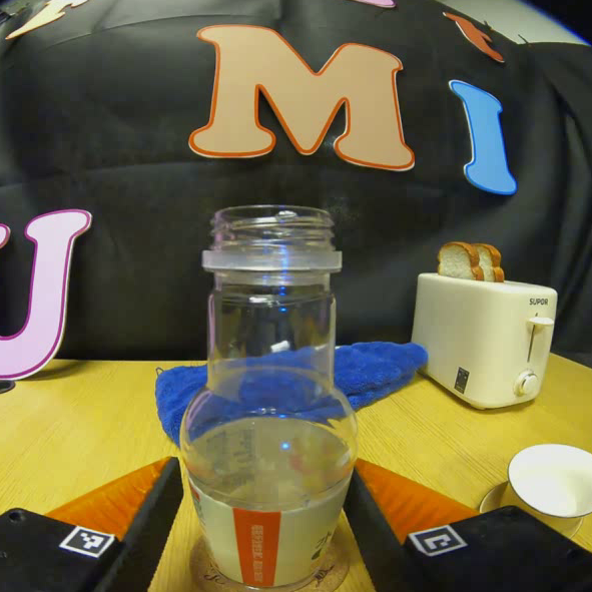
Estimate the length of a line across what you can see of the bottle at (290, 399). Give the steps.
True size ≈ 5.3 cm
Edge pixels: (192, 399), (346, 399)
Apparent size = 346 − 192 = 154 px
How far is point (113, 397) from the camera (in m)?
0.346
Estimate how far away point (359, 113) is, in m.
0.369
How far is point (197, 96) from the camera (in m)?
0.338
